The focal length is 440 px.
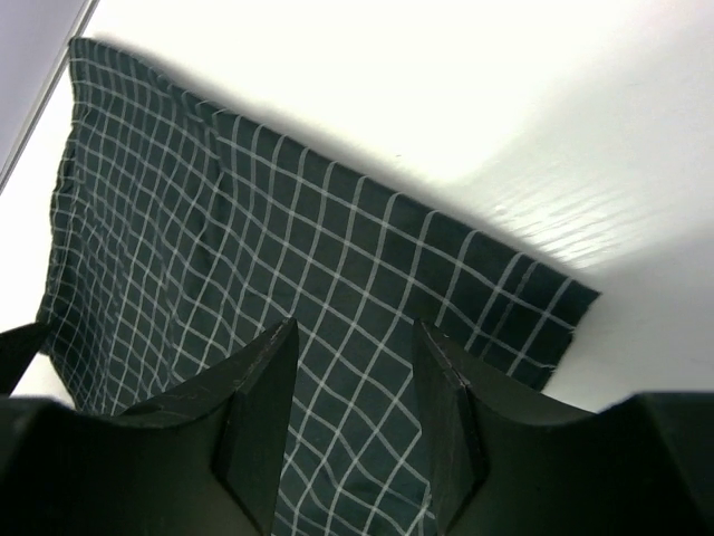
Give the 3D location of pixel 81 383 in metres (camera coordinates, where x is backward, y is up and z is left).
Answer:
(-0.391, -0.105, 0.244)

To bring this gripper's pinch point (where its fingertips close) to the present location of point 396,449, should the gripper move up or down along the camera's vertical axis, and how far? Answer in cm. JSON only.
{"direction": "down", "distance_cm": 5.6}

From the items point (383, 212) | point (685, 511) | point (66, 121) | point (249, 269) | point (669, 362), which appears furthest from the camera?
point (66, 121)

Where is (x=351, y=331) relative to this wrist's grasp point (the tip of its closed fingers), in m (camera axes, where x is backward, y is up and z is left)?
(-0.050, -0.008, 0.001)

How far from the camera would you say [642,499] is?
0.113 feet

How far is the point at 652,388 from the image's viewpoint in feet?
0.438

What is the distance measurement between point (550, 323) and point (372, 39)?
0.137 metres

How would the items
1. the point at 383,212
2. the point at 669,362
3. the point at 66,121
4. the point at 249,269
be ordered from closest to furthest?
the point at 669,362, the point at 383,212, the point at 249,269, the point at 66,121

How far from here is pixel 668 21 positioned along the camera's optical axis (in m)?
0.127

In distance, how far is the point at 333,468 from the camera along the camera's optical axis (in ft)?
0.681

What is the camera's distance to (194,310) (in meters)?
0.271

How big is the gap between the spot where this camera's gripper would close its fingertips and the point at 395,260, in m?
0.044

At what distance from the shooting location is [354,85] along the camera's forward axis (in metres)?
0.196

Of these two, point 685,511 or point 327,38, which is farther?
point 327,38

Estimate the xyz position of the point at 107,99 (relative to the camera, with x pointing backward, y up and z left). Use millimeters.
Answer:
(-335, 128, 189)

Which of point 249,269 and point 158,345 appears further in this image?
point 158,345

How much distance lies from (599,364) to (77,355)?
41.6cm

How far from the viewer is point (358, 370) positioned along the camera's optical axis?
0.647 ft

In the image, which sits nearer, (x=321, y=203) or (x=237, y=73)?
(x=321, y=203)

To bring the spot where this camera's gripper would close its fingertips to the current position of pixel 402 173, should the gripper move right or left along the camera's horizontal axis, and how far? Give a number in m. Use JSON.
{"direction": "right", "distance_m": 0.020}

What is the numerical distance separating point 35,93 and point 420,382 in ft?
1.746

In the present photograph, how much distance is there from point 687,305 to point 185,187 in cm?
25.5

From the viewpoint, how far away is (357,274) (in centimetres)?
19.5

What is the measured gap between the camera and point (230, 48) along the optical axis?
0.248m

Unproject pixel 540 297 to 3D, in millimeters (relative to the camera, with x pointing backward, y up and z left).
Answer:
(-147, -10, -63)

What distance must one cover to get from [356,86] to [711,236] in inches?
5.62

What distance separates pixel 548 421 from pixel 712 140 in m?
0.110
